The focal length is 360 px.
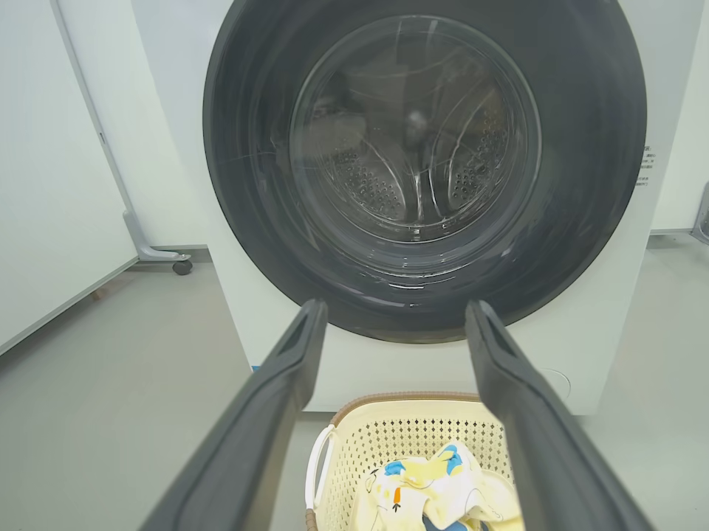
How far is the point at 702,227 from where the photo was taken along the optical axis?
96.7cm

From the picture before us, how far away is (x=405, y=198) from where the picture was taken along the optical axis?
1.571 feet

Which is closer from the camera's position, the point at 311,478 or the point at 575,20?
the point at 575,20

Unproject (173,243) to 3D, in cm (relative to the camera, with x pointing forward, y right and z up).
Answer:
(136.6, -63.8, 8.1)

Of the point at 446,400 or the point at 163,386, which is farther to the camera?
the point at 163,386

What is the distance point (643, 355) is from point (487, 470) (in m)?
0.449

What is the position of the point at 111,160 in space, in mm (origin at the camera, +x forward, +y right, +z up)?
(1224, -769, 336)

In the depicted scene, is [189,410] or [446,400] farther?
[189,410]

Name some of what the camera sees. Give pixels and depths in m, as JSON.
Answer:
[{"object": "door", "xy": [587, 147], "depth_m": 0.350}]

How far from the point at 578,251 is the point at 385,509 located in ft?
1.233

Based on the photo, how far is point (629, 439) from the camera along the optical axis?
54.2 cm

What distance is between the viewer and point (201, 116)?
0.437 metres

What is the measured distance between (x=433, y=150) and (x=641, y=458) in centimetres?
56.1

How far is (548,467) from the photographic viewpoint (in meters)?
0.059

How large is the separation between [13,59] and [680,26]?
4.395ft

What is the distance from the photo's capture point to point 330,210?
1.591 ft

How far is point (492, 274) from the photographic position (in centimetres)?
44.0

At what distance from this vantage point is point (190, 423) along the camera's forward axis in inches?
28.33
